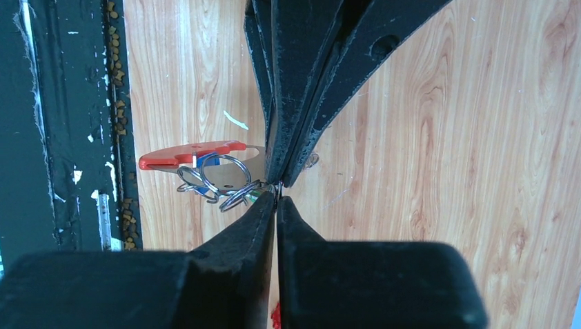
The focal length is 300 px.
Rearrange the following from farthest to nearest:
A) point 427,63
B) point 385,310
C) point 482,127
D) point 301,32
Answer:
point 482,127
point 427,63
point 301,32
point 385,310

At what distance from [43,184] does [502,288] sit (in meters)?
0.660

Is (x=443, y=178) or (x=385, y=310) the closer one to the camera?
(x=385, y=310)

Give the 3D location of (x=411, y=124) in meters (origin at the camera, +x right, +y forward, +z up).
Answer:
(0.158, 0.387, 0.052)

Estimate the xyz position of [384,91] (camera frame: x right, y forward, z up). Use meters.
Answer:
(0.117, 0.369, 0.091)

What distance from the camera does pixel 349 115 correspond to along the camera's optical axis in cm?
36.6

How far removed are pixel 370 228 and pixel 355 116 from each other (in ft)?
0.509

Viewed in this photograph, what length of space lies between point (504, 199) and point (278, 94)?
482 mm

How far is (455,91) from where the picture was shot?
39.1 cm

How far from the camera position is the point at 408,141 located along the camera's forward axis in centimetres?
39.1

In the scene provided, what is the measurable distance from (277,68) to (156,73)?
0.267 m

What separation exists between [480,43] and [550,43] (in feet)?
0.366

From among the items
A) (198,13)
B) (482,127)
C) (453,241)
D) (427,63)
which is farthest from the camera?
(453,241)

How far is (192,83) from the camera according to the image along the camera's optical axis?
12.61 inches

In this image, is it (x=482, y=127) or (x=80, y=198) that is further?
(x=482, y=127)

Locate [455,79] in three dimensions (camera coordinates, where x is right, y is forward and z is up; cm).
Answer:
(21.7, 38.7, 11.1)

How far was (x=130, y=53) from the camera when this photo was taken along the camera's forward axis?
0.302m

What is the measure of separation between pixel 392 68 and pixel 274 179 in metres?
0.295

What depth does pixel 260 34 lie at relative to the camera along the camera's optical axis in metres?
0.124

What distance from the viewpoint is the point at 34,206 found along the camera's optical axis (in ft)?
1.012

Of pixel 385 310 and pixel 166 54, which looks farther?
pixel 166 54

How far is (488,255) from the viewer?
1.520 feet

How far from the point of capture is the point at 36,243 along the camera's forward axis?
1.037 ft
